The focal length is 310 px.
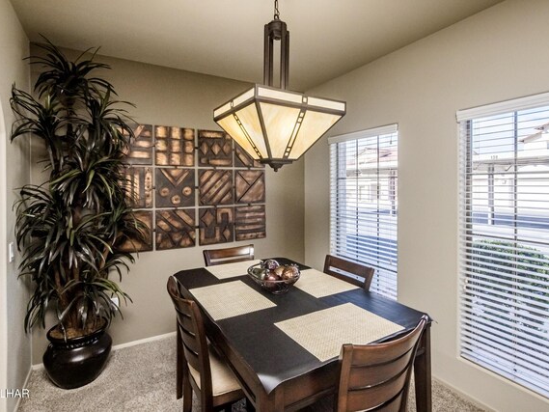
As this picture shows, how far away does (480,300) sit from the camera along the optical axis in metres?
2.24

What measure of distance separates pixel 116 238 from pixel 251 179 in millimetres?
1573

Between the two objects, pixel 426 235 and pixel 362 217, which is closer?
pixel 426 235

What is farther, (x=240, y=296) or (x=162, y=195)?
(x=162, y=195)

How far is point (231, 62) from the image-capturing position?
119 inches

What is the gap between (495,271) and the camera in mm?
2156

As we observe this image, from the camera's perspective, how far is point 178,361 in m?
2.18

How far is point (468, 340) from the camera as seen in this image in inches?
90.7

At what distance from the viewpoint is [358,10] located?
2.15 m

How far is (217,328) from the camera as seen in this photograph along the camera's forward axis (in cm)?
152

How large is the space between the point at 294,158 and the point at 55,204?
6.03 ft

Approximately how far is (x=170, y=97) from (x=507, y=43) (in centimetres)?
279

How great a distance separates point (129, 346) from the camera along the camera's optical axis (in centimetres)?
297

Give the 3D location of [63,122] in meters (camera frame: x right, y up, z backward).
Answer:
(-1.62, 0.64, -2.36)

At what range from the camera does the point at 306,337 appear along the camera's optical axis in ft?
4.57

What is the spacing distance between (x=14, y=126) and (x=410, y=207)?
10.0 feet

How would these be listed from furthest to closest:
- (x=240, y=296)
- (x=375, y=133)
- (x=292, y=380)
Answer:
1. (x=375, y=133)
2. (x=240, y=296)
3. (x=292, y=380)

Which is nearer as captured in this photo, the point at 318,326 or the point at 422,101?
the point at 318,326

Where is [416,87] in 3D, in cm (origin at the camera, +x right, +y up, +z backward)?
(118, 99, -261)

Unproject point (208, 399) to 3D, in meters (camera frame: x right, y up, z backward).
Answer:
(-0.32, -0.94, -1.51)

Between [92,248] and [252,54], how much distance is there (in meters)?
2.17

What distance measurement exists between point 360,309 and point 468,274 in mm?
1146

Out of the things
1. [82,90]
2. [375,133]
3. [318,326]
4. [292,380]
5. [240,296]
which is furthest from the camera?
[375,133]
